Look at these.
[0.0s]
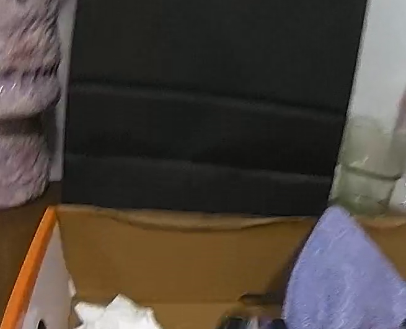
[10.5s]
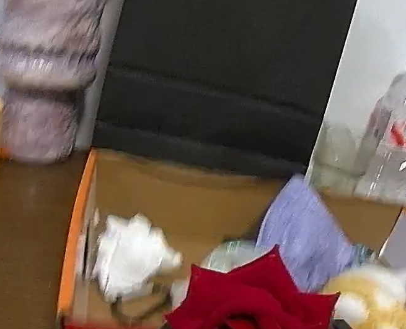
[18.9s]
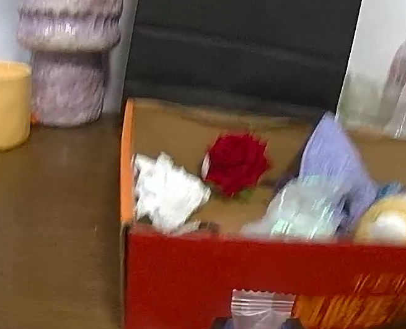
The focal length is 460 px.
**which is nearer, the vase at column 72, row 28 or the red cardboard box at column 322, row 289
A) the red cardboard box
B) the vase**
A) the red cardboard box

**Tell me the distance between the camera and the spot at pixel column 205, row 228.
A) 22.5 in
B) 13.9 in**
B) 13.9 in

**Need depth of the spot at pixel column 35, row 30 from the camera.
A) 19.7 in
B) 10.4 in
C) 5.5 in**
A) 19.7 in

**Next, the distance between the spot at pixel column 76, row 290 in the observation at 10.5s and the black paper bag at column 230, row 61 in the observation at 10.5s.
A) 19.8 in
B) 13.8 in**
B) 13.8 in

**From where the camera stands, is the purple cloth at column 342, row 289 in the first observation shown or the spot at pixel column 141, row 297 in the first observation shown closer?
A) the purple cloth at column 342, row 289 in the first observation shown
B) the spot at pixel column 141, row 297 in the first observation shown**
A) the purple cloth at column 342, row 289 in the first observation shown

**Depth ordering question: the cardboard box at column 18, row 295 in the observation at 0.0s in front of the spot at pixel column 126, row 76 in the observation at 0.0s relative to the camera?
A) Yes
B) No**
A) Yes

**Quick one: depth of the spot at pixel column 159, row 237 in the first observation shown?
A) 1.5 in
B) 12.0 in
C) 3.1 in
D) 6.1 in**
B) 12.0 in

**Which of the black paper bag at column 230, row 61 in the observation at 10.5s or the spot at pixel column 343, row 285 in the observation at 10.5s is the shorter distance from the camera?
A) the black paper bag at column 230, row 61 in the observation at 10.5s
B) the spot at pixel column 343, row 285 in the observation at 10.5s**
B) the spot at pixel column 343, row 285 in the observation at 10.5s

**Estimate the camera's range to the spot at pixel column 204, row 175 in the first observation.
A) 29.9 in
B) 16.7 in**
B) 16.7 in

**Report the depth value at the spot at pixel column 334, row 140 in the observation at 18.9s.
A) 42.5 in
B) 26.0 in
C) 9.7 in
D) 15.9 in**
D) 15.9 in

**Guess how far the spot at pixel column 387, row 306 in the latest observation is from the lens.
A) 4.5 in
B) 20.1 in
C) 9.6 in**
C) 9.6 in

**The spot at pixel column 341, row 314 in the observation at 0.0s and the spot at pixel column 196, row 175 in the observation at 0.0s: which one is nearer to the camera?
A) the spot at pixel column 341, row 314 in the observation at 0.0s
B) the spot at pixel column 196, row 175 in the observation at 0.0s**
A) the spot at pixel column 341, row 314 in the observation at 0.0s

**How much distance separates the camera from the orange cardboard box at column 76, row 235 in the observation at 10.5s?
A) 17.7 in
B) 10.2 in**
B) 10.2 in

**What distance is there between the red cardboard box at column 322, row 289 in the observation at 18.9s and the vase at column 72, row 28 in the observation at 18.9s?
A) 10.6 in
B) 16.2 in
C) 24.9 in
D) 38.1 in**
B) 16.2 in

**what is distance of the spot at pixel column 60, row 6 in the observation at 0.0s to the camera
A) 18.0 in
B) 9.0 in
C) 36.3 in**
A) 18.0 in

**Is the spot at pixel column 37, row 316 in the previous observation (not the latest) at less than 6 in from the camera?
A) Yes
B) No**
B) No

